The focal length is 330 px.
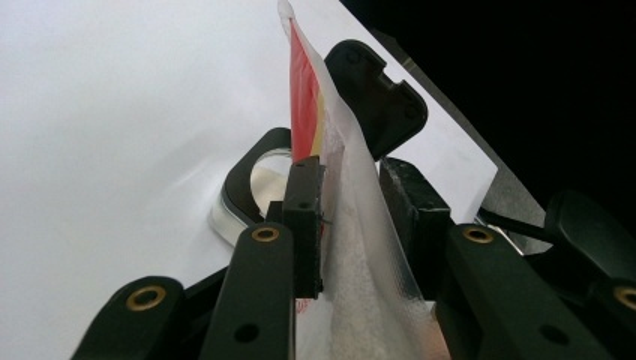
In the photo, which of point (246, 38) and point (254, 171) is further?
point (246, 38)

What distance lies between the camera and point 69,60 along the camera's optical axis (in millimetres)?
267

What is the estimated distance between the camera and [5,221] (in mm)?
214

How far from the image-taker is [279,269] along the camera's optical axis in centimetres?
6.5

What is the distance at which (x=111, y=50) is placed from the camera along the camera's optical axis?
0.285 m

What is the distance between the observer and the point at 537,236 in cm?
126.5

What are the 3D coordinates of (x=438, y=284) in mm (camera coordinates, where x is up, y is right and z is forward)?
(-27, 31, 84)

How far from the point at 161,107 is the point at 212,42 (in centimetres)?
9.4

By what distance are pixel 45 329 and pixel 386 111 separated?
0.255 metres

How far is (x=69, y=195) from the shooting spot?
9.25 inches

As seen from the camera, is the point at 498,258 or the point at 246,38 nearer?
the point at 498,258

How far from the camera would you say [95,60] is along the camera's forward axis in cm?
27.5

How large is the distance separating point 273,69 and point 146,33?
125 millimetres

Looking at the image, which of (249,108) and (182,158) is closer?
(182,158)

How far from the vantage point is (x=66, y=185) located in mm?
236

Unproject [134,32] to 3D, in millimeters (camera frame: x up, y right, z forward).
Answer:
(137, -170, 299)

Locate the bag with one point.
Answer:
(353, 225)

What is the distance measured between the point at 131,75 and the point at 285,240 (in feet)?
0.930
